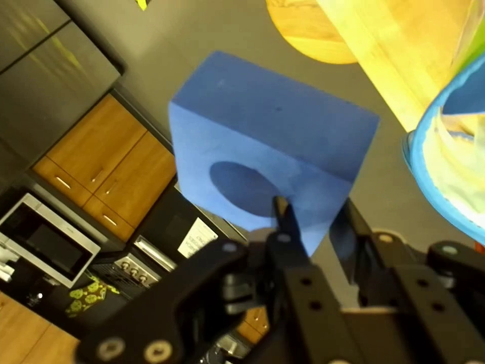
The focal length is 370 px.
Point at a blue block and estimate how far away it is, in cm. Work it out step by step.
Pixel: (272, 121)
Endpoints: (168, 112), (351, 188)
Size in pixels = √((351 − 168)² + (188 − 112)²) = 198 px
True size ≈ 8.0 cm
Distance from the camera = focal length × true size / size in pixels = 370 × 8.0 / 198 = 14.9 cm
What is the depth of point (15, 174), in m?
1.884
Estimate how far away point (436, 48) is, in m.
0.480
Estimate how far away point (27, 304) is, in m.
2.310
